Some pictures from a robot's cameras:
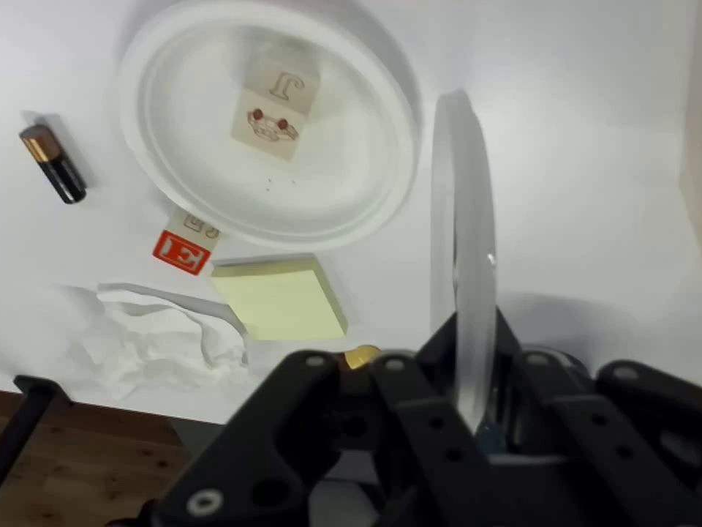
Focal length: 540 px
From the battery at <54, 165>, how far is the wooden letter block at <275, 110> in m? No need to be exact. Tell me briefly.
About 0.15 m apart.
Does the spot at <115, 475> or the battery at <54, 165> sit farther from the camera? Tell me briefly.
The spot at <115, 475> is further.
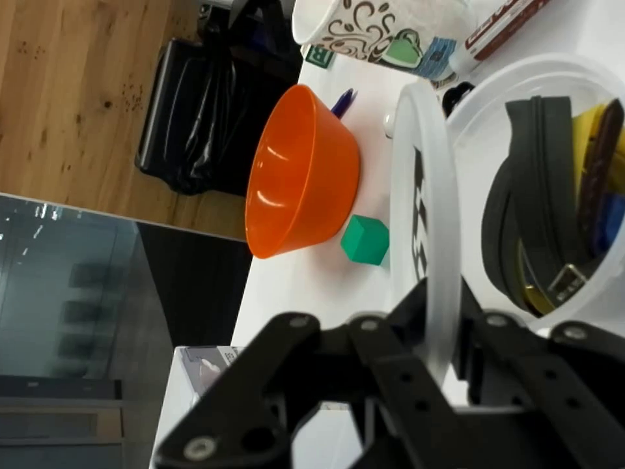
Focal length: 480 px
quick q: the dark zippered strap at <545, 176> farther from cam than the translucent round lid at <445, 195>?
yes
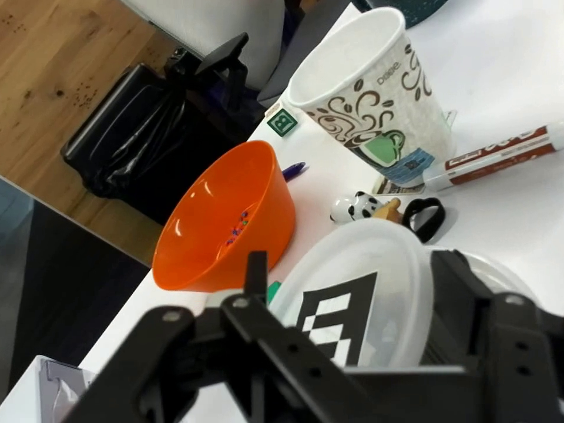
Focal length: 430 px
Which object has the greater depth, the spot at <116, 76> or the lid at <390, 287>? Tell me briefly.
It's the spot at <116, 76>.
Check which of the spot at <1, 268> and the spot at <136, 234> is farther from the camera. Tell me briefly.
The spot at <1, 268> is deeper.
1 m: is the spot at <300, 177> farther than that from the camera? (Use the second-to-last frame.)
no
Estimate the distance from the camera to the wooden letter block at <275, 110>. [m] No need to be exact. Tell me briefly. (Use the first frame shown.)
Around 0.25 m.
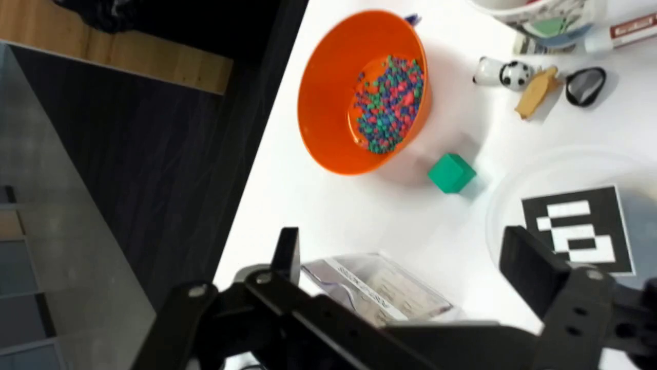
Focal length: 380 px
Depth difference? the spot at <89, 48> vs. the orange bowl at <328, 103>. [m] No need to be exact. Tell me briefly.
Close to 1.12 m.
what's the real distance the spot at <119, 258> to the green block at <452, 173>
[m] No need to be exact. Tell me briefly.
3.22 m
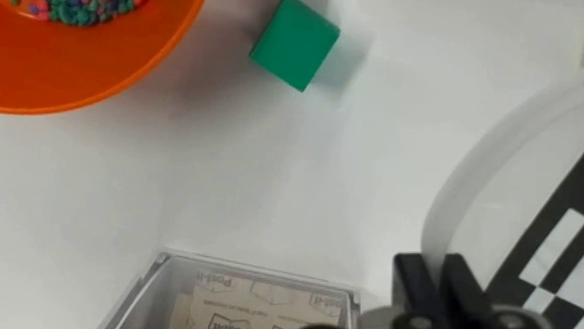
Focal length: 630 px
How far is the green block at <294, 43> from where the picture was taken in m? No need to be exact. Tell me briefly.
0.28 m or so.
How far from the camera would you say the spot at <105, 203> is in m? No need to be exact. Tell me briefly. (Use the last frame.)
It's 0.35 m away.
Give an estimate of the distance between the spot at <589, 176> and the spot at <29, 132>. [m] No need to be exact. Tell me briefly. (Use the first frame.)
Close to 0.30 m.
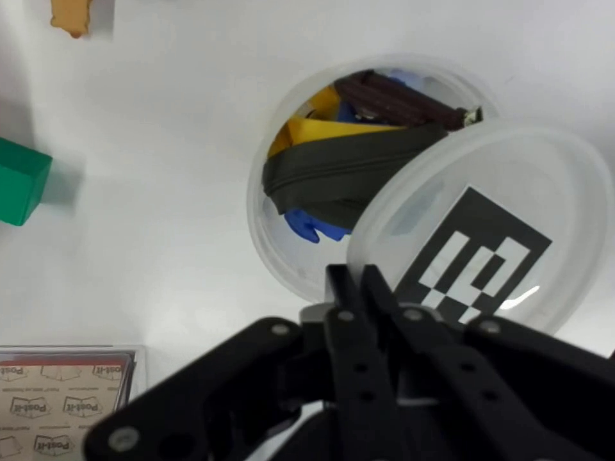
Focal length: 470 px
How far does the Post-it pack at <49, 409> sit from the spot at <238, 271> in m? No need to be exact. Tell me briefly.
Roughly 0.15 m.
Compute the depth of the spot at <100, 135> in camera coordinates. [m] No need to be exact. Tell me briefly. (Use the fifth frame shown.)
Maybe 0.33 m.
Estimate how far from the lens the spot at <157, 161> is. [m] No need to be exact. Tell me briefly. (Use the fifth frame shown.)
0.34 m from the camera.
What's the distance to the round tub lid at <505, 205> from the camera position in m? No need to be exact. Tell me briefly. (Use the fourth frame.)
0.31 m from the camera.
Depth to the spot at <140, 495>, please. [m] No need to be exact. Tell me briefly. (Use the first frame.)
Roughly 2.02 m from the viewpoint.
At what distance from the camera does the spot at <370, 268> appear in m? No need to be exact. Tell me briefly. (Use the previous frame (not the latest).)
It's about 0.34 m away.
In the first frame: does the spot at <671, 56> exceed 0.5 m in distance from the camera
no
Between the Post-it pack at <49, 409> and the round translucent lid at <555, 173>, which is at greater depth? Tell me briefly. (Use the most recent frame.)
The Post-it pack, I'd say.
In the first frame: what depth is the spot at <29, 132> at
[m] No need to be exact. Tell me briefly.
Somewhere near 0.30 m.
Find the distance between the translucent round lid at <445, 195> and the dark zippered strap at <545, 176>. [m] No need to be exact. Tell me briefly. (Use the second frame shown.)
Around 0.07 m.
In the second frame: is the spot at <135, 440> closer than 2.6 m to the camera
no
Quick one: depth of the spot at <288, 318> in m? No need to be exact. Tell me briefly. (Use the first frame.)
I'd estimate 0.40 m.
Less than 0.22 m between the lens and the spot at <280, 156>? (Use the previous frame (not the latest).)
no
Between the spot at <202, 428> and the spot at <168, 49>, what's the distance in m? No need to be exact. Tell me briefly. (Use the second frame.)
They're about 1.80 m apart.
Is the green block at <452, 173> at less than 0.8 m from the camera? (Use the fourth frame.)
yes
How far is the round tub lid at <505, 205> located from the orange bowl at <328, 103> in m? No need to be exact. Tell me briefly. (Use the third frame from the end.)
approx 0.25 m
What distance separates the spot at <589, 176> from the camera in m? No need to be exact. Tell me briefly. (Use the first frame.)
0.28 m from the camera.
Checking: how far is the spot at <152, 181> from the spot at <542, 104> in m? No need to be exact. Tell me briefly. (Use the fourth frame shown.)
It comes to 2.75 m.
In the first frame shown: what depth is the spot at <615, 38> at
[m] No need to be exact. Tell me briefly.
Approximately 0.22 m.
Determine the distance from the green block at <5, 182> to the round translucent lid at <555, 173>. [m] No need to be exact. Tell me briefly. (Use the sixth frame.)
It comes to 0.24 m.
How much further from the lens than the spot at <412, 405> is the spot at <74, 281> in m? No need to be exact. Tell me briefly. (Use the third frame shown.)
By about 3.34 m.
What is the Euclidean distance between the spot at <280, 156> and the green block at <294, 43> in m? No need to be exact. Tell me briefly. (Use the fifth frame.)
Approximately 0.07 m.
